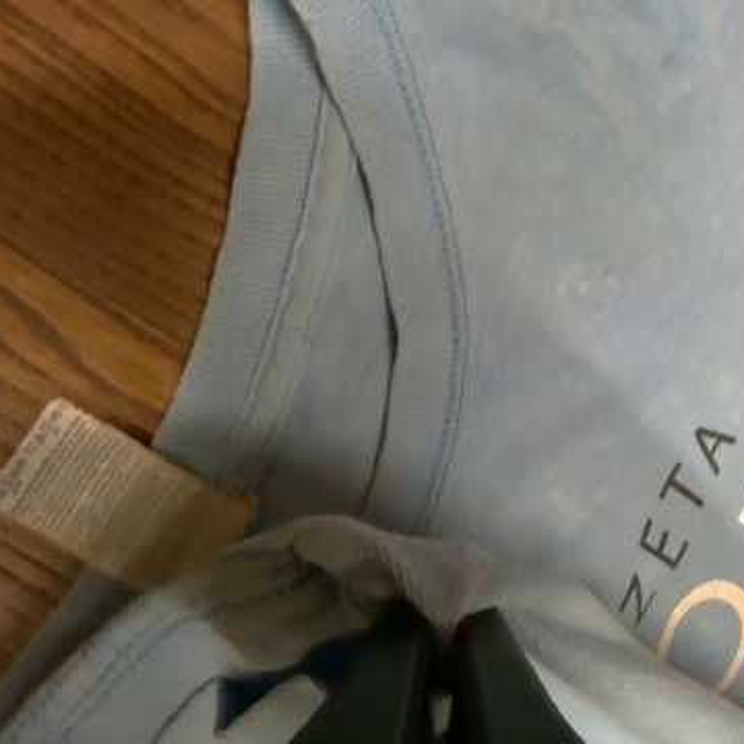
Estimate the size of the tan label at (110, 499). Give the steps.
Physical span ≈ 4.5 cm
Edges: (18, 450), (211, 553)
Span in the image = √((211 − 18)² + (553 − 450)²) = 219 px
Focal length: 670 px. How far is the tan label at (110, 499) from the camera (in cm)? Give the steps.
Distance from the camera = focal length × physical span / span in the image = 670 × 4.5 / 219 = 13.8 cm
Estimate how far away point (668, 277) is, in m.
0.176
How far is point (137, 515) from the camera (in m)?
0.144
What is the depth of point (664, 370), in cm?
17.9
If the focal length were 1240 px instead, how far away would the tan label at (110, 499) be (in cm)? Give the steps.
Distance from the camera = focal length × physical span / span in the image = 1240 × 4.5 / 219 = 25.5 cm
